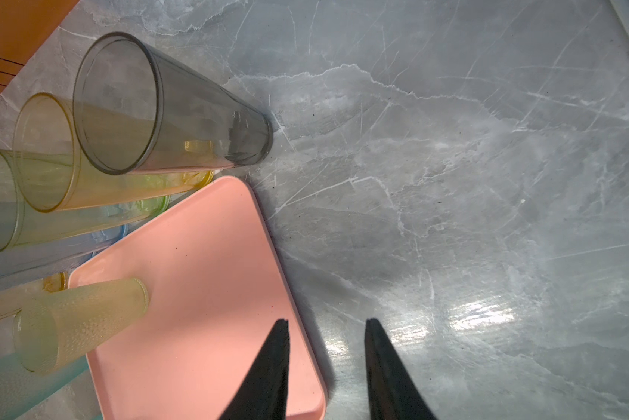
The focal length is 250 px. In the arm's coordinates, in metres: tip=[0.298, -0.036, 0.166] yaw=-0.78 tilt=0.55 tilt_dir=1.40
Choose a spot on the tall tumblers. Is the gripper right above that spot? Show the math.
Tall tumblers: pixel (136, 119)
Where the gripper would land: (387, 244)
Offset right in the picture ≈ -0.186 m
Offset up in the picture ≈ 0.100 m
Picture right, in the arm's axes = (cos(yaw), sin(yaw)) = (cos(-0.78), sin(-0.78)) = (0.711, -0.703)
Picture up, in the arm's axes = (-sin(yaw), cos(yaw)) = (0.703, 0.711)
Move = offset right × picture right + offset up × picture up = -0.186 × (0.711, -0.703) + 0.100 × (0.703, 0.711) = (-0.062, 0.202) m
New position = tip + move = (0.298, -0.036) + (-0.062, 0.202) = (0.236, 0.166) m
Length of the move = √((-0.062)² + 0.202²) = 0.211 m
Lined up (within 0.02 m)? 0.211 ≥ 0.02, so no
